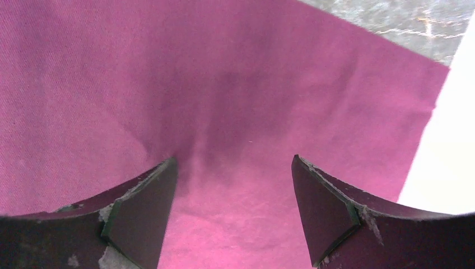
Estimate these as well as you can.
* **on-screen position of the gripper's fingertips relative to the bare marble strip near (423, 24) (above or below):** below
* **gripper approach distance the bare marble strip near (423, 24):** 10.2 centimeters
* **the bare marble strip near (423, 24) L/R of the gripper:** right
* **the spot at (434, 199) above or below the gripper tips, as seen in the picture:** below
